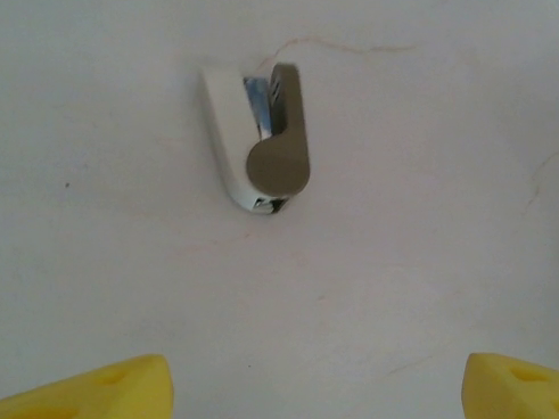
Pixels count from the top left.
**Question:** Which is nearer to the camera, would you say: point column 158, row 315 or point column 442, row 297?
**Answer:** Point column 158, row 315.

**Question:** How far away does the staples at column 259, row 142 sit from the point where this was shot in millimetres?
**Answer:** 179 mm.

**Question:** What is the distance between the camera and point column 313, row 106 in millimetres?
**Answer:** 220 mm.

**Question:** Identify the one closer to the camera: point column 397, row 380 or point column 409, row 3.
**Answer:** Point column 397, row 380.

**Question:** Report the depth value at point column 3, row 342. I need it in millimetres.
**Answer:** 162 mm.

